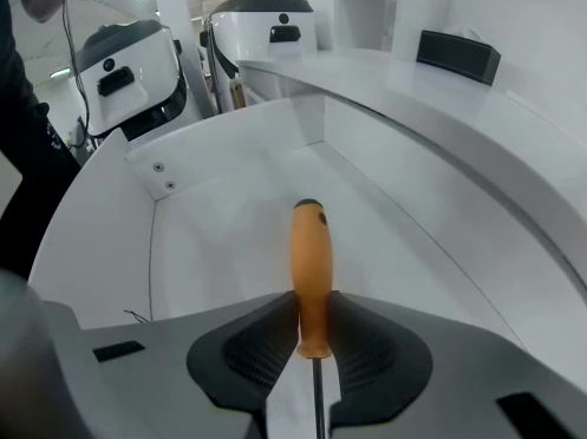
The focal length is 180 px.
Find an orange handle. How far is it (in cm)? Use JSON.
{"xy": [310, 241], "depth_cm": 10.9}
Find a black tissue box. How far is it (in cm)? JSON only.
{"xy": [461, 61], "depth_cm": 31.1}
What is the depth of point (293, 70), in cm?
17.1
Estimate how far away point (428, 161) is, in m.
0.148
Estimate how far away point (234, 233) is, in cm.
18.2
